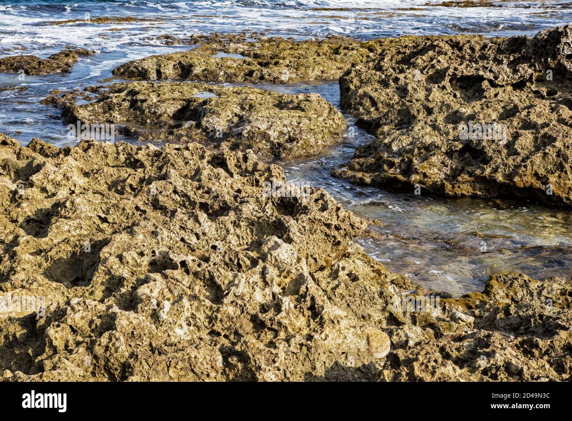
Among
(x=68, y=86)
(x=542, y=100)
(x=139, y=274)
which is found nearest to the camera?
(x=139, y=274)

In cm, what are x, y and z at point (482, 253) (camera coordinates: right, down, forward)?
(263, 57, 745)

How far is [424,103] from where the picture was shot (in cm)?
1234

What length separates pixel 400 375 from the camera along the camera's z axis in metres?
3.59

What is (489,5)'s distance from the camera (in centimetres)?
4659

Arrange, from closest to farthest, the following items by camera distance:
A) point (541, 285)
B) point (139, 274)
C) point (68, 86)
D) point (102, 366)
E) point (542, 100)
point (102, 366), point (139, 274), point (541, 285), point (542, 100), point (68, 86)

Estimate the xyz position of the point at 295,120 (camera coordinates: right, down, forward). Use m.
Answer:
(0.20, -2.01, 12.41)

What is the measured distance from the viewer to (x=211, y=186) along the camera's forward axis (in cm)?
722

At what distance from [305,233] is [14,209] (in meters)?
3.37

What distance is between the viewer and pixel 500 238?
7941 millimetres

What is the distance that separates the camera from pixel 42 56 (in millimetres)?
22422

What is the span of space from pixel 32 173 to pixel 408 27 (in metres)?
30.7

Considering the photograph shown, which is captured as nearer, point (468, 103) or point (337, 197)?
point (337, 197)

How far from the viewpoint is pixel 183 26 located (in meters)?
32.6

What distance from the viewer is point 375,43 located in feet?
81.3

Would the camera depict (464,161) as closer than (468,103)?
Yes

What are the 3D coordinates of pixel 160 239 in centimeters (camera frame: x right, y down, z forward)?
(-120, 28, 533)

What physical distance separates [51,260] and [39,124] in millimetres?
9617

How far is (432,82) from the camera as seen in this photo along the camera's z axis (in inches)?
539

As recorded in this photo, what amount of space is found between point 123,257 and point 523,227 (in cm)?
607

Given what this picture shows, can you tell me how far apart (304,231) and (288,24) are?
3058cm

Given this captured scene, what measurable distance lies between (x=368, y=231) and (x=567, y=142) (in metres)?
3.95

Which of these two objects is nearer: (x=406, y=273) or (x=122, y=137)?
(x=406, y=273)
